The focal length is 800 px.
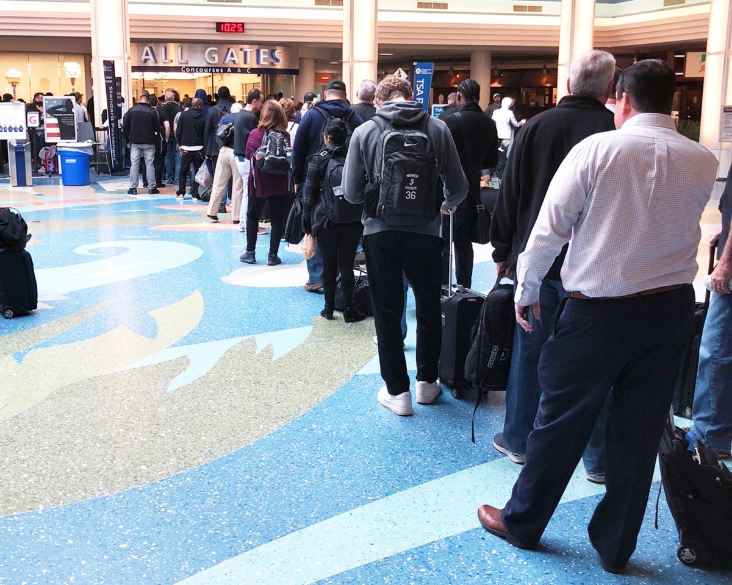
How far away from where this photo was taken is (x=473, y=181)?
5473 millimetres

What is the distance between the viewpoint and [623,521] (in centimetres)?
260

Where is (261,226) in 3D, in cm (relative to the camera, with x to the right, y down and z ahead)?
(-133, -84, 1015)

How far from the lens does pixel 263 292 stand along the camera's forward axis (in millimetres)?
6711

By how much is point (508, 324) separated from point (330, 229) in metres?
2.10

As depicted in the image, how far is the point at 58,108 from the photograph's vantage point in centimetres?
1491

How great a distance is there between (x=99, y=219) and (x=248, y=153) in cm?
392

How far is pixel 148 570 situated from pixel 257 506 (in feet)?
1.81

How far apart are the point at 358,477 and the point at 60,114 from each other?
523 inches

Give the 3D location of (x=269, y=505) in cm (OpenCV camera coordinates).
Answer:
(-38, 84, 316)

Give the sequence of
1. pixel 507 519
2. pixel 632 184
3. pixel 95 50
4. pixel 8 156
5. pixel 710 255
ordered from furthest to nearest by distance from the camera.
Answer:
pixel 95 50 > pixel 8 156 > pixel 710 255 > pixel 507 519 > pixel 632 184

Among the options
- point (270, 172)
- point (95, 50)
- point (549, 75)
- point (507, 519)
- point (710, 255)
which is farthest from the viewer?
point (549, 75)

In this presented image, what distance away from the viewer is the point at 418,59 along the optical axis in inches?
1222

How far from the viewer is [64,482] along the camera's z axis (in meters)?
3.35

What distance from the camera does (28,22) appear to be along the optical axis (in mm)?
21234

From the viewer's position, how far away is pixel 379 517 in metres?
3.08

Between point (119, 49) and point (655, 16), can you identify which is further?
point (655, 16)

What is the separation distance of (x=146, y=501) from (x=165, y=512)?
0.13 metres

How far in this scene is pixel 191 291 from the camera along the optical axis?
667 centimetres

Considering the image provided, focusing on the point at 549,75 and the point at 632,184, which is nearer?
the point at 632,184

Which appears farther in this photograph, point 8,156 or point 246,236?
point 8,156

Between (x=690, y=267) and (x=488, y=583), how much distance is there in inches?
47.6

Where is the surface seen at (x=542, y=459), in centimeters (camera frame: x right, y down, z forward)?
(57, 54, 257)
